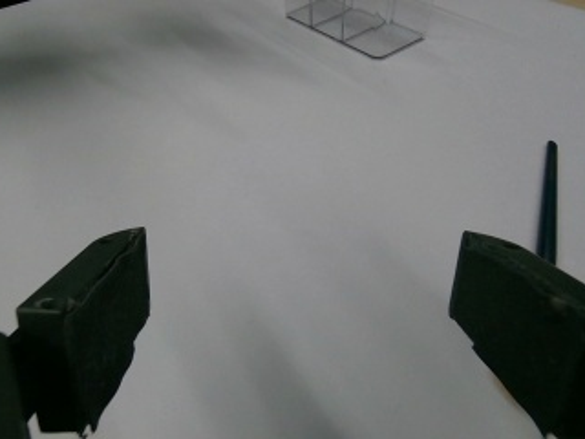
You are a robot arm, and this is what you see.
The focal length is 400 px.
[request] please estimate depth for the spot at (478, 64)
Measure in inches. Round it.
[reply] 12 inches
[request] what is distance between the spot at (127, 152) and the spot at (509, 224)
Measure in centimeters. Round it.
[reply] 24 centimeters
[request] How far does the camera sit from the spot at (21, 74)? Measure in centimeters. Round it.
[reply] 35 centimeters
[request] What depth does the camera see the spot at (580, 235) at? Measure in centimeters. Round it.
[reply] 20 centimeters
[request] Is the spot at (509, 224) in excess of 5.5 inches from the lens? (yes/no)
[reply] Yes
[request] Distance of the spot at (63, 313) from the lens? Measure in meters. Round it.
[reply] 0.06 meters
